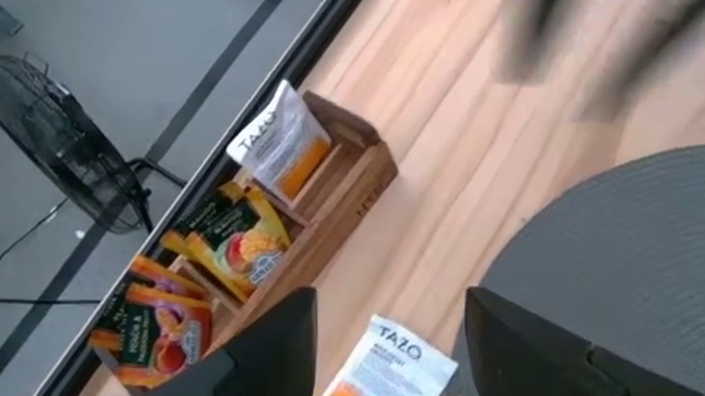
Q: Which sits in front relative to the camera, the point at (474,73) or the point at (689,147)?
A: The point at (689,147).
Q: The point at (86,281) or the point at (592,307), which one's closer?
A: The point at (592,307).
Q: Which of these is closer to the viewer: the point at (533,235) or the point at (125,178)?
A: The point at (533,235).
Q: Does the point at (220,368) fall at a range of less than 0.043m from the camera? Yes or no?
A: No.
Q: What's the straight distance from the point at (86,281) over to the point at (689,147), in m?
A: Approx. 1.578m.
